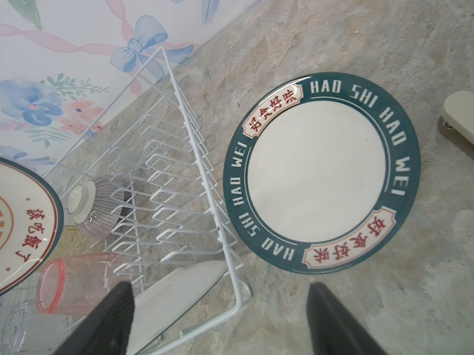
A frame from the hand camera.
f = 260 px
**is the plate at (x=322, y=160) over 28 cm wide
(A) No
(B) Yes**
(A) No

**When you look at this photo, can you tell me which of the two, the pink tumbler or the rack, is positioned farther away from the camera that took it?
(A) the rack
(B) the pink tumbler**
(A) the rack

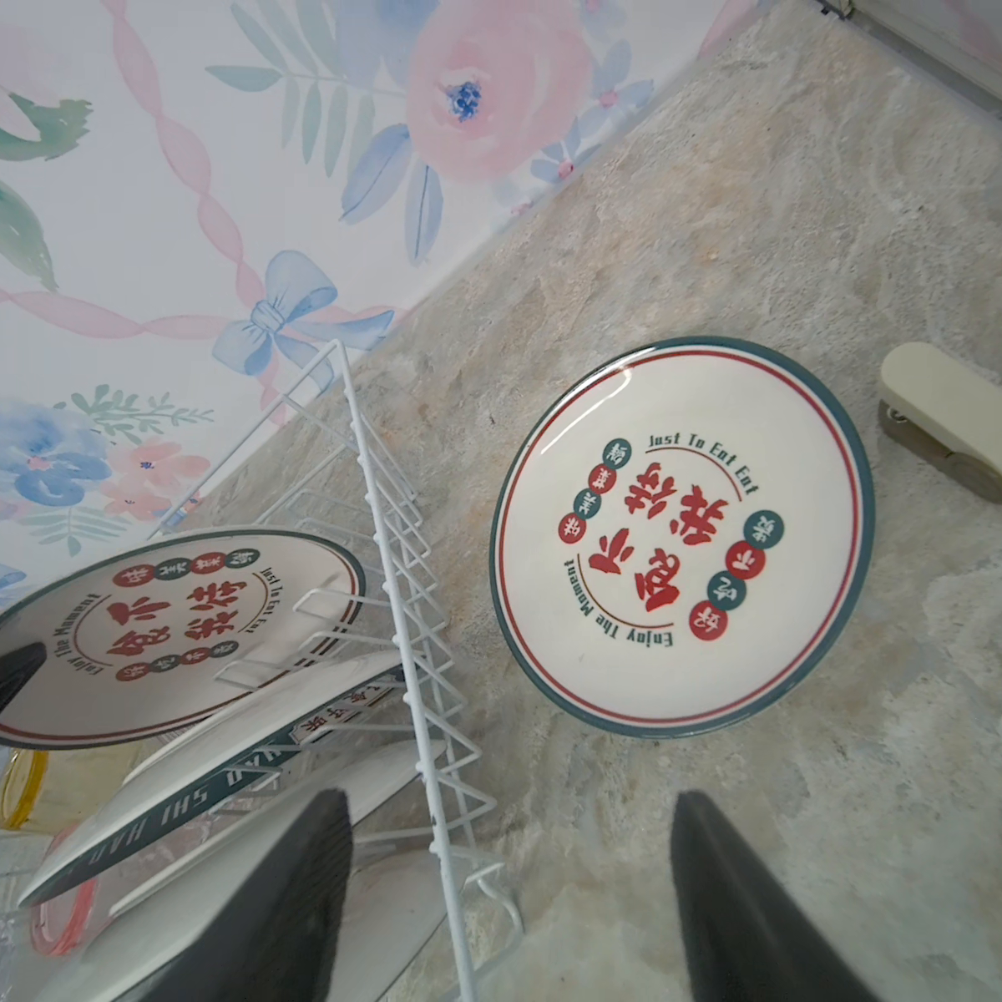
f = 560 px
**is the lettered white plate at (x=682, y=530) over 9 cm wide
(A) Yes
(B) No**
(A) Yes

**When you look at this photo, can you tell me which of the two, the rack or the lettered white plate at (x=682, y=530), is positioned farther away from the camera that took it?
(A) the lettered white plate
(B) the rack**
(B) the rack

